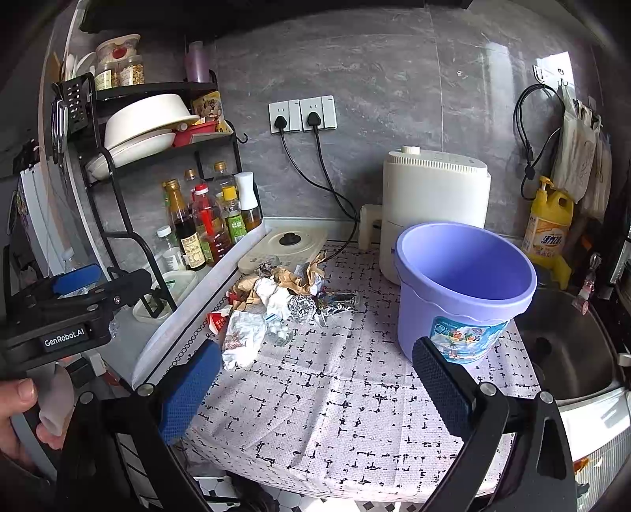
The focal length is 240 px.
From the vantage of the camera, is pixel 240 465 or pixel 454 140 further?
pixel 454 140

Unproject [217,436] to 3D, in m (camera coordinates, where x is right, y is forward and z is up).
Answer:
(-0.129, 0.245, -0.219)

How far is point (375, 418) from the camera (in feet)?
0.851

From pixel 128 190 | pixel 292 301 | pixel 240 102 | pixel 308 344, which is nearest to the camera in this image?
pixel 308 344

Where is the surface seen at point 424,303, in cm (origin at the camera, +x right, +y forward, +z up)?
(11.8, 24.1, -3.7)

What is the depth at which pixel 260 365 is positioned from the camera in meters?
0.348

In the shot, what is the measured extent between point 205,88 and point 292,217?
46.8 centimetres

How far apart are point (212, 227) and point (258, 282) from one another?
237mm

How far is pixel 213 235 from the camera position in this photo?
0.564 meters

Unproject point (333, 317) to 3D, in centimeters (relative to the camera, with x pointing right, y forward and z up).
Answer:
(3.2, 42.4, -8.4)

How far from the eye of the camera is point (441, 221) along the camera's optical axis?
0.350 metres

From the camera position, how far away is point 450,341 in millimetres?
239

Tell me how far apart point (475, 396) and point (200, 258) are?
647mm

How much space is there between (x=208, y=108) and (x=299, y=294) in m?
0.583

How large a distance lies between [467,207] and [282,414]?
41.1 centimetres

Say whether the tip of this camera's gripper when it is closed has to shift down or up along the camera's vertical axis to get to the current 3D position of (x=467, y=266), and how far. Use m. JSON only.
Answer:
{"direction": "up", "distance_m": 0.043}

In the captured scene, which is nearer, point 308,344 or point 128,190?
point 308,344

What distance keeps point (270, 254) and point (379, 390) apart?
402 mm

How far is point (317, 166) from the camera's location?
595 millimetres

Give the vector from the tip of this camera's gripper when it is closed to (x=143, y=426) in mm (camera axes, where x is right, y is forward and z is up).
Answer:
(-55, -80, -12)

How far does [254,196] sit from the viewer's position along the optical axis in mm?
641

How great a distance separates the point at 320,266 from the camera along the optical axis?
565 millimetres

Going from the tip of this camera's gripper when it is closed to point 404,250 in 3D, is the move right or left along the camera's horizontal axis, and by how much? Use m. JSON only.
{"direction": "right", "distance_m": 0.112}

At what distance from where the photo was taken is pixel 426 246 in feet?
1.123

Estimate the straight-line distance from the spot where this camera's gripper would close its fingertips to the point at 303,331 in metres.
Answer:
0.283

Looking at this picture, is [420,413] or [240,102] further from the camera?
[240,102]

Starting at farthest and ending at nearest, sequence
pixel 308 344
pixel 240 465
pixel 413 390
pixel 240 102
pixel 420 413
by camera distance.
pixel 240 102, pixel 308 344, pixel 413 390, pixel 420 413, pixel 240 465
